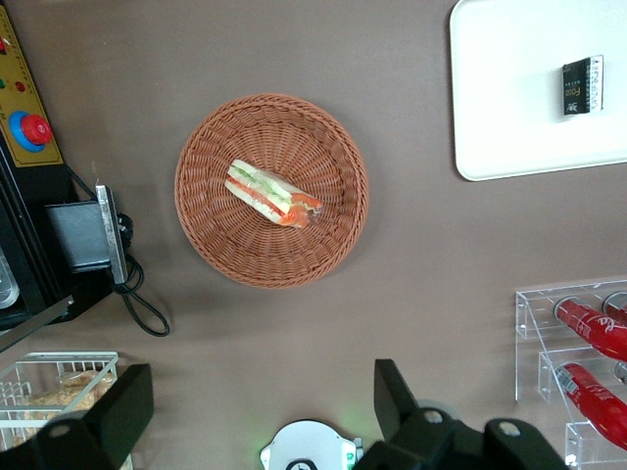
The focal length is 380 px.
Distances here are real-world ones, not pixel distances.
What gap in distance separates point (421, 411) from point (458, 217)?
0.567m

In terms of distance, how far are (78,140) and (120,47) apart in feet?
0.540

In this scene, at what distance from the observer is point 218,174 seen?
611 millimetres

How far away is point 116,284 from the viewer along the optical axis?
0.597 metres

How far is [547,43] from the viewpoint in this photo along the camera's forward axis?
1.813ft

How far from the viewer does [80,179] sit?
63.1 cm

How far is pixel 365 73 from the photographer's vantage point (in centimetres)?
57.6

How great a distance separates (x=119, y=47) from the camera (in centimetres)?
57.9

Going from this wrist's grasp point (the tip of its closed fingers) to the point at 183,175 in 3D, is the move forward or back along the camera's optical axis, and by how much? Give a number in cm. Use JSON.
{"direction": "forward", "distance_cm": 40.8}

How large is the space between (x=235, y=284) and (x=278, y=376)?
0.200 metres

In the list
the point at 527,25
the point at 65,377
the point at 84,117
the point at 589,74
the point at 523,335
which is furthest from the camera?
the point at 65,377

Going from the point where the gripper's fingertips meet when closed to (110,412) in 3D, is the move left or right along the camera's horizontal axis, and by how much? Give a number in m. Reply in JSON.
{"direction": "left", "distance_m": 0.048}

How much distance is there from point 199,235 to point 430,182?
0.380 m

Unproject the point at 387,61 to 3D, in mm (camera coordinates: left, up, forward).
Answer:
(-107, 270, 570)

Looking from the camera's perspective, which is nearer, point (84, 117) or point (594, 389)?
point (594, 389)

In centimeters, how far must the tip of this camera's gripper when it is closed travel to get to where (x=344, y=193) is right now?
46.2

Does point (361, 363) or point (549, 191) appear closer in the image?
point (549, 191)

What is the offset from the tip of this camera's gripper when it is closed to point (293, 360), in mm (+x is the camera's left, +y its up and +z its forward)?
(31, -174, 548)

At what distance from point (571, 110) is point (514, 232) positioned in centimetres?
19.9

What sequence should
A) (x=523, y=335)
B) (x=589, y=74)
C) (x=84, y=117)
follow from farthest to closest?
(x=523, y=335) → (x=84, y=117) → (x=589, y=74)

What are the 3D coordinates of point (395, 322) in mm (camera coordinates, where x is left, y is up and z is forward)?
(-142, -149, 683)

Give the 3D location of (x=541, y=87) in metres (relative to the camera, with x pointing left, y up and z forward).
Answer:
(-0.339, 0.230, 0.569)

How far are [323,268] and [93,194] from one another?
40.8 centimetres

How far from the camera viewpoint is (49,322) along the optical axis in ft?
1.671

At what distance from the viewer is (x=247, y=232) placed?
24.91 inches

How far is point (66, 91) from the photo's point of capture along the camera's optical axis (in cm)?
59.9

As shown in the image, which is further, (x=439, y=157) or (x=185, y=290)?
(x=185, y=290)
